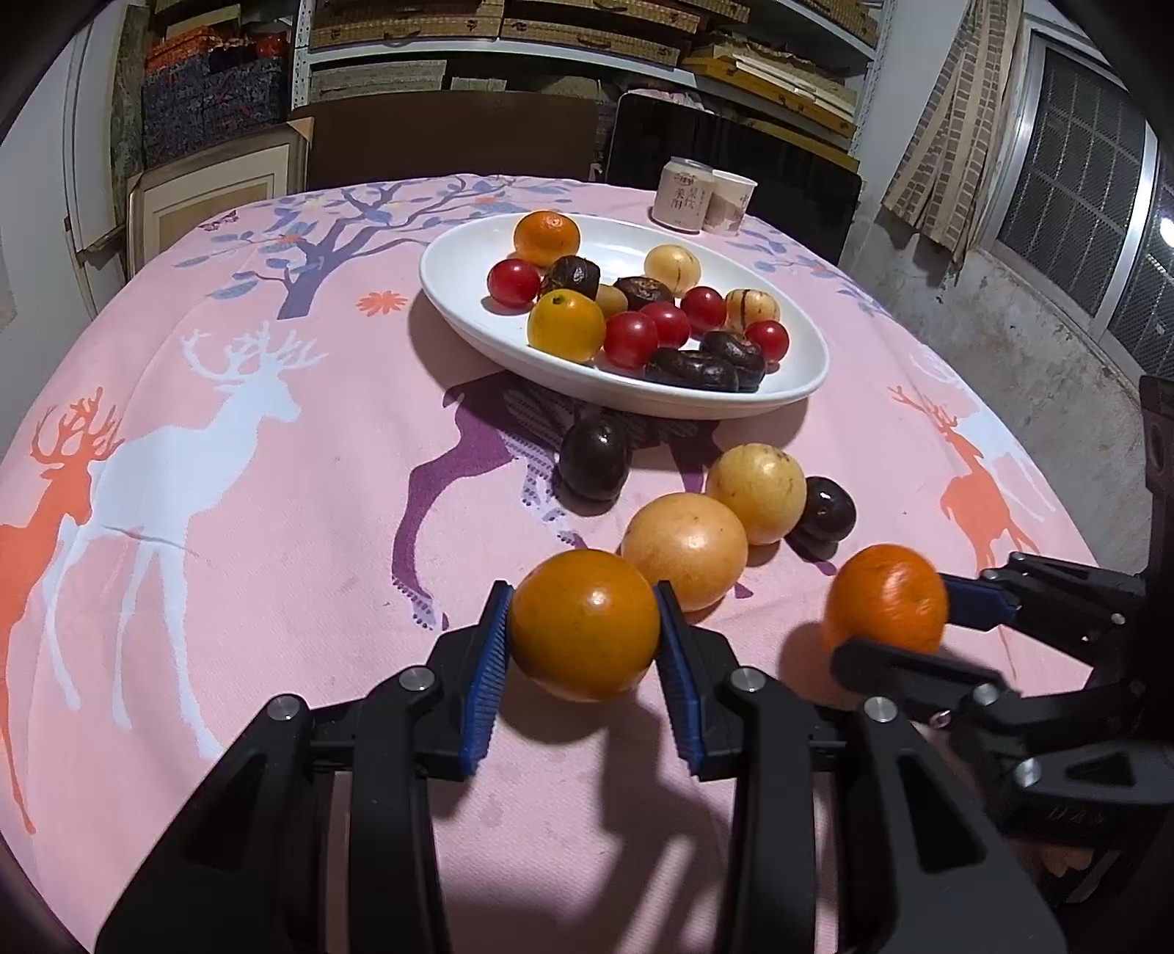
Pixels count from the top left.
A rope from the camera is just long enough to reach the yellow fruit at (x=585, y=617). Would it reach the paper cup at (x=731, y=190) too? Format: JSON Answer: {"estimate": "no"}
If the picture were mirrored top-to-bottom, would the paper cup then sit nearer the top edge than the yellow fruit at (x=585, y=617)? Format: JSON Answer: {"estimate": "no"}
With depth measured from the camera, does `depth(the paper cup) > depth(the yellow fruit at (x=585, y=617))` hold? Format: JSON Answer: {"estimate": "yes"}
